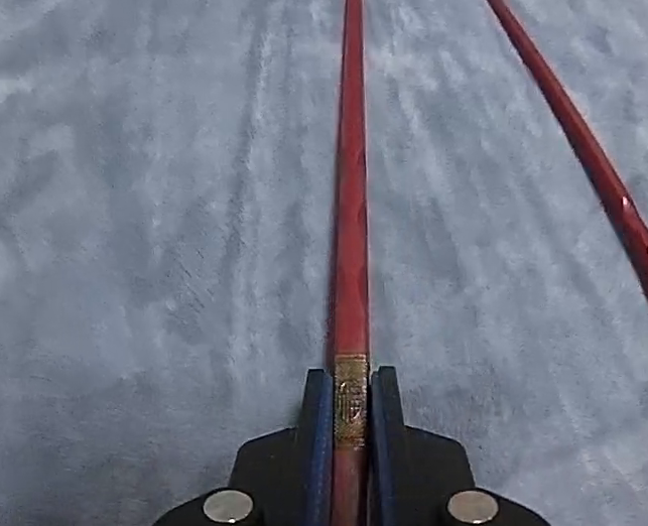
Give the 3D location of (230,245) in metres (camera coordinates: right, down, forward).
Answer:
(-0.024, -0.004, 0.160)

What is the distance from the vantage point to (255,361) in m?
0.145

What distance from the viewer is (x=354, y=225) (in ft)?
0.530

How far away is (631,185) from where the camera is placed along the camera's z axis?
0.611 ft

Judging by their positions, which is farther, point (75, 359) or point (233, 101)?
point (233, 101)

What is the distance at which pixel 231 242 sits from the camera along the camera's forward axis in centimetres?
16.0

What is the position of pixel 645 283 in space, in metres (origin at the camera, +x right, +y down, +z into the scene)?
(0.096, 0.007, 0.167)

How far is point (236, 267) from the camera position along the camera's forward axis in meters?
0.157

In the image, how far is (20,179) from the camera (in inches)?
6.39

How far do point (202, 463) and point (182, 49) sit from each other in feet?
0.436

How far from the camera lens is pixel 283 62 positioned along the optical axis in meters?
0.196

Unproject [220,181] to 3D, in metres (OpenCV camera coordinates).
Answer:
(-0.029, -0.022, 0.169)

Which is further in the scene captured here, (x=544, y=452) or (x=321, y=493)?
(x=544, y=452)

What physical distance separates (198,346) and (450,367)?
0.201ft

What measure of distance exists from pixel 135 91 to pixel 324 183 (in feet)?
0.223

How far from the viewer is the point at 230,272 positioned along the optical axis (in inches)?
6.14

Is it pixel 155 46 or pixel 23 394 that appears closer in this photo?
pixel 23 394

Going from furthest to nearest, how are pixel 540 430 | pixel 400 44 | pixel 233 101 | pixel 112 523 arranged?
1. pixel 400 44
2. pixel 233 101
3. pixel 540 430
4. pixel 112 523

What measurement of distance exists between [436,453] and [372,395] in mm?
26

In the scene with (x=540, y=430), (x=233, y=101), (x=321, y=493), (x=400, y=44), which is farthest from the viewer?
(x=400, y=44)

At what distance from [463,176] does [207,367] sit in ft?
0.304

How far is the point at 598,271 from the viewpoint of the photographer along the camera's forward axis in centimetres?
16.8

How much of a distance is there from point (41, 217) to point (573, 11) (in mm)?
222
